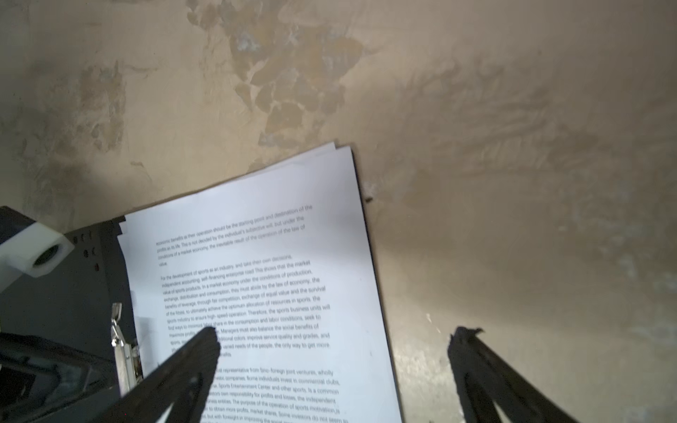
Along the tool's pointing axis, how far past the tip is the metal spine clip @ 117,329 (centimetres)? 9.1
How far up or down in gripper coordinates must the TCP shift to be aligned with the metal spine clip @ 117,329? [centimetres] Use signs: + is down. 10.5
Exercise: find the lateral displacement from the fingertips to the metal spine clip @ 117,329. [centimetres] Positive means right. -20.0
